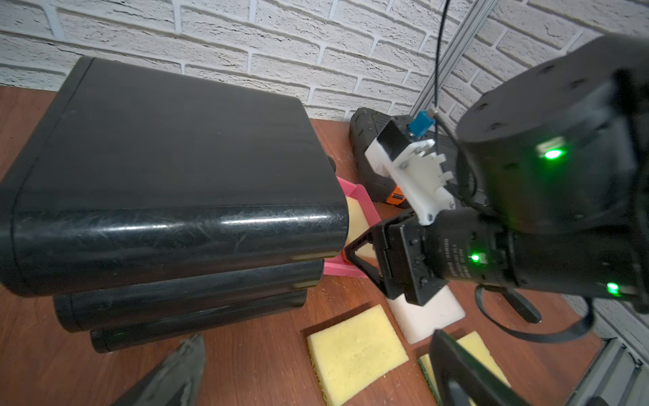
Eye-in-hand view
How would you describe where the yellow sponge at (357, 350) is, relative to the fingers, on all three gripper axes? A rough figure will do.
Right: 2 in; down: 7 in; forward: 4 in
Does the end effector need a leftward or rightward shift to align with the white sponge at (420, 320)?
Right
Tool tip moves 3.1 in along its heading. Still short of the white sponge at (420, 320) afterwards? (Y/N)
Y
